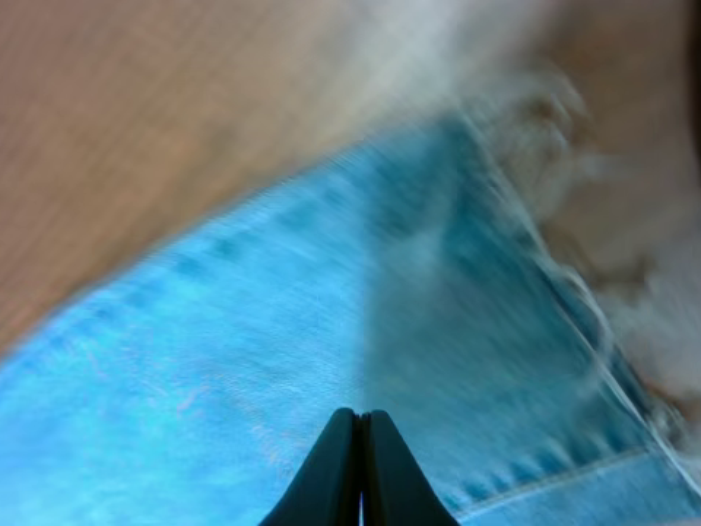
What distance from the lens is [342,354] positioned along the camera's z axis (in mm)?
145

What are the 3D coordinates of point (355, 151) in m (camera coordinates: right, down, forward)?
(0.001, -0.028, 0.119)

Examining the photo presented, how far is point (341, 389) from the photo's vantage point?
0.151 meters

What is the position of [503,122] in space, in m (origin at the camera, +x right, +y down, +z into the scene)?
(0.034, -0.032, 0.105)

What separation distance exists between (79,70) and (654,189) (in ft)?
0.498

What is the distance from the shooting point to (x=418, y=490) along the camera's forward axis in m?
0.061

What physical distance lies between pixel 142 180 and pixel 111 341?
69 millimetres

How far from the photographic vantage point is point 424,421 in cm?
14.6

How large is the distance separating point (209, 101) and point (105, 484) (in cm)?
18.7

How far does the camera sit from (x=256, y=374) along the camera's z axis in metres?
0.160

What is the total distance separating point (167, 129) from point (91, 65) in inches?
1.10

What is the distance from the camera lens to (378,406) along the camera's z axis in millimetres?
149

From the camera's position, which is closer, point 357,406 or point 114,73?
point 114,73

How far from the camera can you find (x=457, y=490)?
153 millimetres

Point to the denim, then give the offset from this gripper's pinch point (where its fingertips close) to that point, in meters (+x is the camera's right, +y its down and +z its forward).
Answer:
(262, 336), offset (-0.030, -0.011, 0.058)

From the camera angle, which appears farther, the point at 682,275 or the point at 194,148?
the point at 194,148

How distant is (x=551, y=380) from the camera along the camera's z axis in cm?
12.7

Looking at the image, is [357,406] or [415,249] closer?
[415,249]
